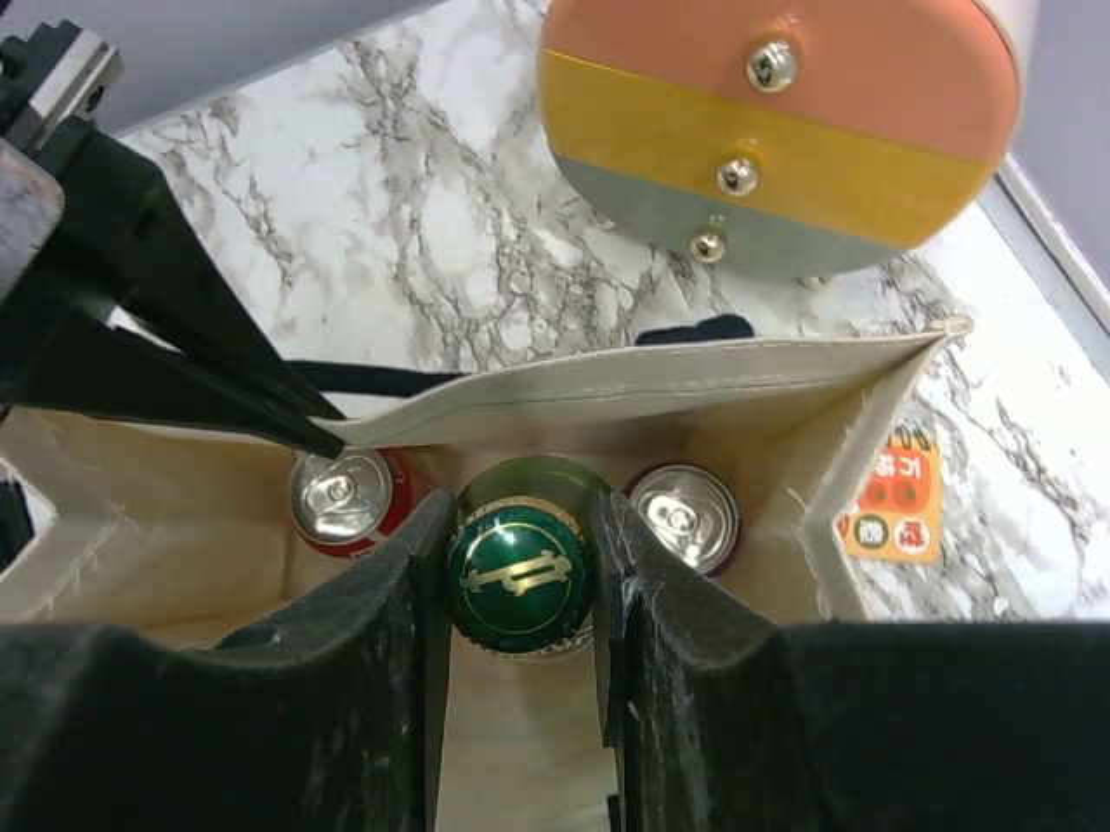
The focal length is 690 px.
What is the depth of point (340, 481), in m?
0.34
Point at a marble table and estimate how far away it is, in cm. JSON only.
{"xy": [434, 226], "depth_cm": 50.6}
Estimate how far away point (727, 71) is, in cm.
30.2
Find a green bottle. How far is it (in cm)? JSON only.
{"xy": [521, 576], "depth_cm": 9.7}
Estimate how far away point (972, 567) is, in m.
0.43
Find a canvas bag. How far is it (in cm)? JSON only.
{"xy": [694, 390], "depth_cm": 23.0}
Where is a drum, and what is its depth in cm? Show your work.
Position in the image: (781, 139)
Endpoints: (547, 139), (1010, 139)
Size in the image = 1010 − 547 = 463 px
Actual size ≈ 23.0 cm
Distance from the camera = focal length × actual size ÷ size in the image = 690 × 23.0 ÷ 463 = 34.3 cm
